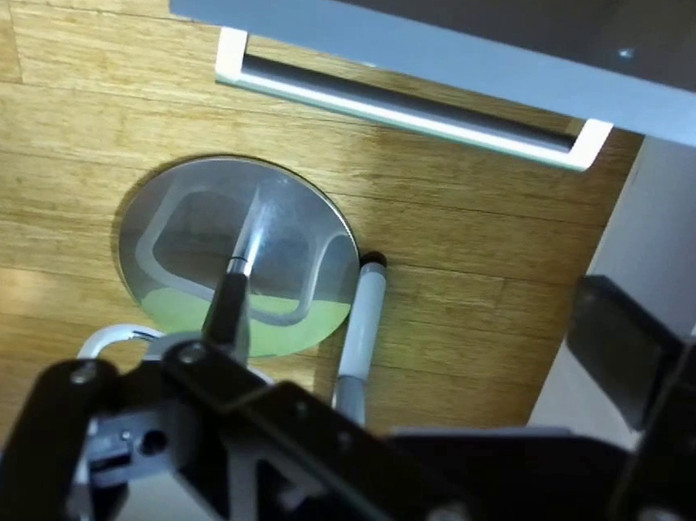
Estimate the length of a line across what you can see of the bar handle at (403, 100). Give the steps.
Real size ~ 17.2 cm
Opposite edges: (218, 53), (600, 150)
Size in the image = sqrt((600 - 218)**2 + (150 - 53)**2) = 394 px
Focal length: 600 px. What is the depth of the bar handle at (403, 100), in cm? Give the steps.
Distance = focal length * real size / size in the image = 600 * 17.2 / 394 = 26.2 cm
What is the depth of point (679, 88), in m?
0.204
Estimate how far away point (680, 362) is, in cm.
11.5
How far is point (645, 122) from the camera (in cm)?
20.8
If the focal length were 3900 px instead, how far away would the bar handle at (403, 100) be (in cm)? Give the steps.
Distance = focal length * real size / size in the image = 3900 * 17.2 / 394 = 170.3 cm
